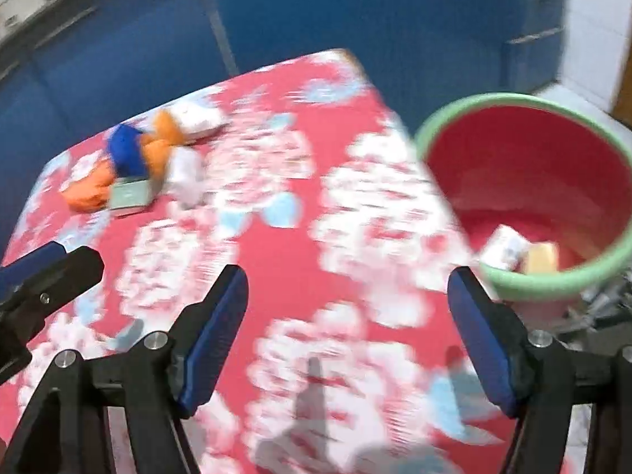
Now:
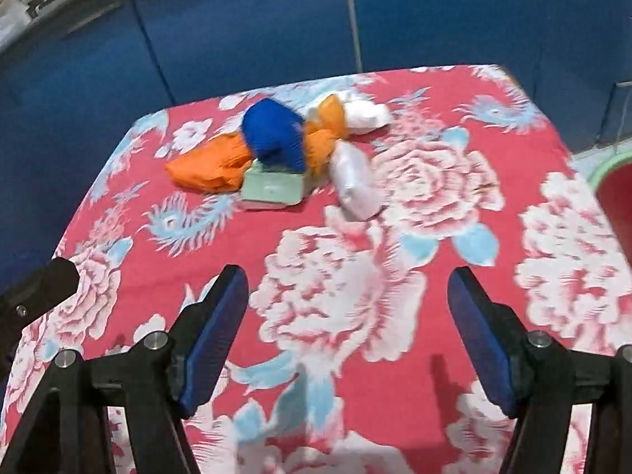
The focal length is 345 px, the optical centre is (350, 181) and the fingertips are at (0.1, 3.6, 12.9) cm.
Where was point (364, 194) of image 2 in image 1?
[186, 186]
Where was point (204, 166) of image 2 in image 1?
[84, 188]
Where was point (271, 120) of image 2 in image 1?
[120, 141]
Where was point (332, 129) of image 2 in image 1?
[168, 138]
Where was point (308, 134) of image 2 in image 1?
[144, 145]
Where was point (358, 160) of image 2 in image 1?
[189, 159]
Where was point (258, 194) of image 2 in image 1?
[121, 202]
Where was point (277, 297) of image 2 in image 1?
[133, 280]
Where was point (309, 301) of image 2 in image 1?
[153, 278]
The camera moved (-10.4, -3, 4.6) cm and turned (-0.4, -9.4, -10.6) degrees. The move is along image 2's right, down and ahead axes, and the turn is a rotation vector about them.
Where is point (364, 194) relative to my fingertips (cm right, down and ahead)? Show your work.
In image 1: (186, 186)
Lens distortion: too large to triangulate
Depth: about 25.1 cm
Right of the camera = (x - centre x) * depth / focal length = (364 - 350) * 25.1 / 345 = 1.0 cm
Down from the camera = (y - centre y) * depth / focal length = (194 - 181) * 25.1 / 345 = 0.9 cm
From the fingertips = (right, down, depth) - fingertips = (1.0, 0.9, 25.1) - (0.1, 3.6, 12.9) = (0.9, -2.7, 12.2) cm
Between the fingers? no
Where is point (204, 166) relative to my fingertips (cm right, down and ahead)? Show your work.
In image 1: (84, 188)
Lens distortion: too large to triangulate
Depth: about 30.6 cm
Right of the camera: about -13.8 cm
Down from the camera: about -1.4 cm
From the fingertips = (right, down, depth) - fingertips = (-13.8, -1.4, 30.6) - (0.1, 3.6, 12.9) = (-13.9, -5.0, 17.7) cm
Between the fingers? no
